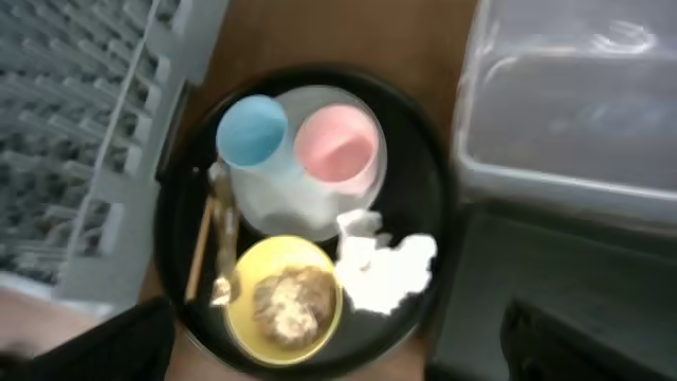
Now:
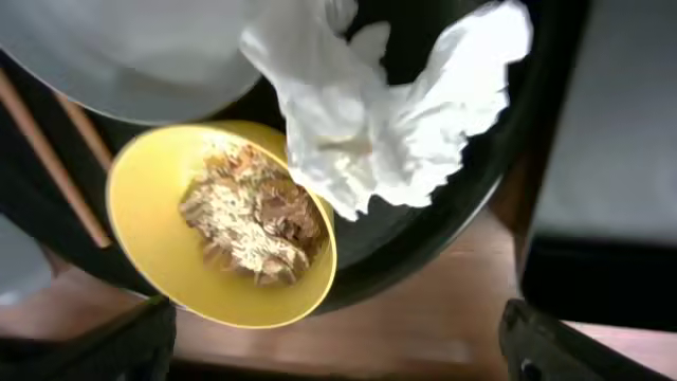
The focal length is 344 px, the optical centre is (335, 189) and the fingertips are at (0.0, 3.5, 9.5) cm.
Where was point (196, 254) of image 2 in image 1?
[250, 317]
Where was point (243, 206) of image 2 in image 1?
[294, 293]
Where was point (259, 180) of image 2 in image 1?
[309, 283]
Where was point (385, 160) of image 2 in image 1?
[376, 277]
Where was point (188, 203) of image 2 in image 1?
[260, 286]
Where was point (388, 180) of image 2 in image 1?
[374, 289]
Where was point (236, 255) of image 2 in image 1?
[276, 319]
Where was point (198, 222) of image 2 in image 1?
[260, 299]
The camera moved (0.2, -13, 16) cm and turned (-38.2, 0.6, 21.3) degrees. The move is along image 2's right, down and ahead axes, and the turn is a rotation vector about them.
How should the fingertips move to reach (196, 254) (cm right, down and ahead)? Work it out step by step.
Match in image 1: (250, 317)
Lens distortion: small
Corrected for the turn = (250, 317) rotated by (38.2, -0.6, -21.3) degrees = (258, 107)
Disparity in y = 107 - 254 = -147 px
Pixels from centre = 107 - 189 = -82 px
Depth = (focal length * move down - pixels from centre * move ahead) / disparity = (344 * (-13) - (-82) * 16) / (-147) = (-4472 - (-1312)) / (-147) = -3160 / (-147) = 21.5 cm
Right of the camera = (x - centre x) * depth / focal length = (196 - 335) * 21.5 / 344 = -8.7 cm
Down from the camera = (y - centre y) * depth / focal length = (254 - 189) * 21.5 / 344 = 4.1 cm
Offset = (right, down, depth) - fingertips = (-8.7, 4.1, 21.5) - (0.0, 3.5, 9.5) = (-8.7, 0.6, 12.0) cm
Between the fingers? no
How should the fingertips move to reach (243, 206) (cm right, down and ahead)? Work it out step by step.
Match in image 1: (294, 293)
Lens distortion: small
Corrected for the turn = (294, 293) rotated by (38.2, -0.6, -21.3) degrees = (287, 69)
Disparity in y = 69 - 206 = -137 px
Pixels from centre = 69 - 189 = -120 px
Depth = (focal length * move down - pixels from centre * move ahead) / disparity = (344 * (-13) - (-120) * 16) / (-137) = (-4472 - (-1920)) / (-137) = -2552 / (-137) = 18.6 cm
Right of the camera = (x - centre x) * depth / focal length = (243 - 335) * 18.6 / 344 = -5.0 cm
Down from the camera = (y - centre y) * depth / focal length = (206 - 189) * 18.6 / 344 = 0.9 cm
Offset = (right, down, depth) - fingertips = (-5.0, 0.9, 18.6) - (0.0, 3.5, 9.5) = (-5.0, -2.6, 9.1) cm
Between the fingers? no
